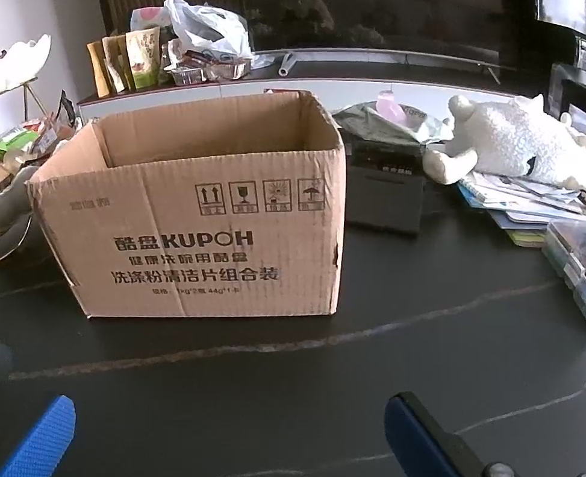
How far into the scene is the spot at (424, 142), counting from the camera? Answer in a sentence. The z-distance from the camera to the spot at (424, 142) is 40.6 cm.
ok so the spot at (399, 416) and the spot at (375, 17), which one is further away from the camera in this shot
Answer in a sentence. Of the spot at (399, 416) and the spot at (375, 17), the more remote from the camera is the spot at (375, 17).
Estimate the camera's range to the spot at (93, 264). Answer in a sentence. The spot at (93, 264) sits 26.7 cm from the camera.
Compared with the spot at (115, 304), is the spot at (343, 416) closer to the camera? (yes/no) yes
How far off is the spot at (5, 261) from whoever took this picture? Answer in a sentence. The scene depth at the spot at (5, 261) is 39.9 cm.
